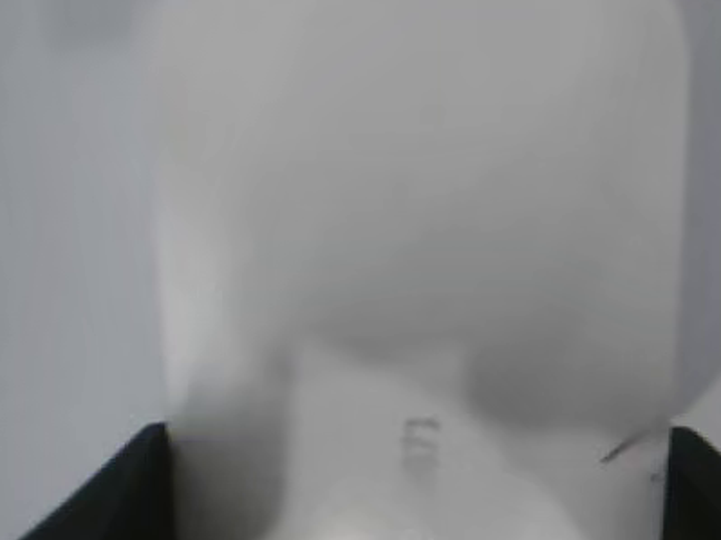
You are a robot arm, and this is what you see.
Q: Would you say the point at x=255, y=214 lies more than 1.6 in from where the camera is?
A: Yes
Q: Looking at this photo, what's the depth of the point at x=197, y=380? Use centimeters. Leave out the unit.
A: 10.6
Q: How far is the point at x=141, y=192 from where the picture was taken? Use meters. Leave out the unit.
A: 0.124
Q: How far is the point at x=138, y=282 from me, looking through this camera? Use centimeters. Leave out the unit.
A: 12.8
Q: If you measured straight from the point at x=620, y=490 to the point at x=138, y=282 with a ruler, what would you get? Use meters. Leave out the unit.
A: 0.071
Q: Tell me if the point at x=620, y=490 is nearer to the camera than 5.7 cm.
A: No
